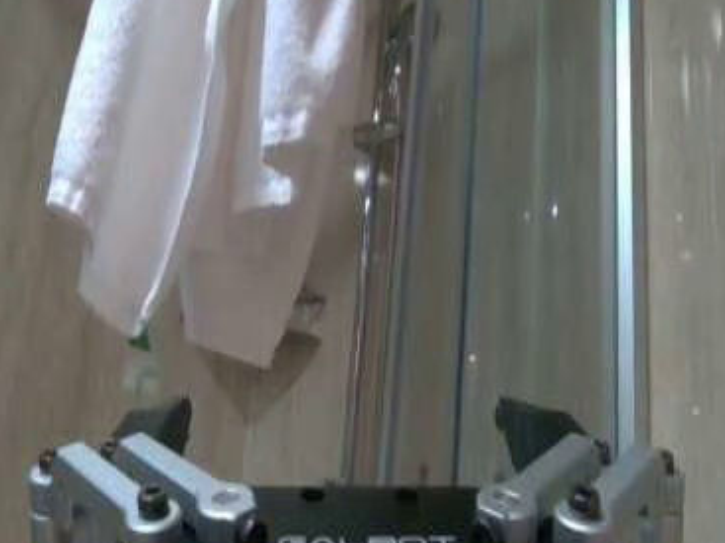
What distance is the surface at [338, 283] from the camera at (centimetres)? A rough figure will do.
134
How far into the scene is the surface at [364, 522], counting from the camera (centimetres)? A rough figure will do.
13
Estimate depth: the surface at [263, 224]. I need it in centimetres. A rough figure will do.
51
What's the distance from my viewpoint to the surface at [611, 190] (centimetres)? A rough figure will do.
95
Checking: how far is the surface at [666, 212] from the surface at [263, 224] (centimetres)? A rough figure will do.
63
Please determine whether the surface at [190, 226] is closer to the camera than the surface at [188, 492].
No
